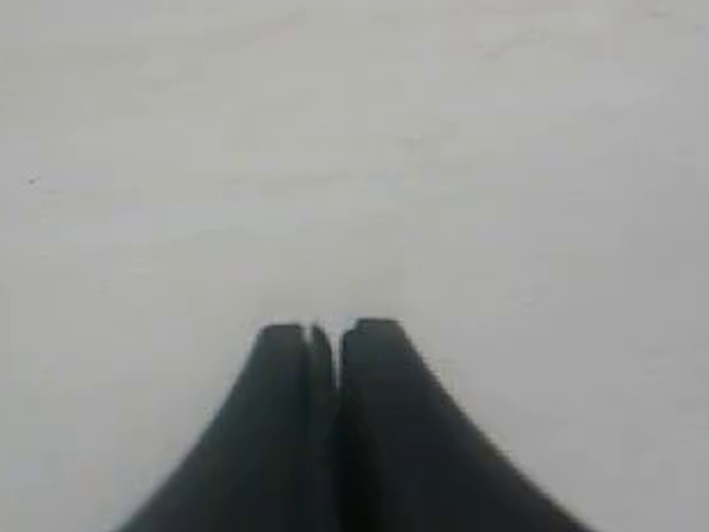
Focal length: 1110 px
From the camera, how far is point (210,189)?
44.8 cm

Which is nearer in depth, point (626,296) or point (246,87)?
point (626,296)

Estimate the camera's range to point (14,355).
38.4 cm

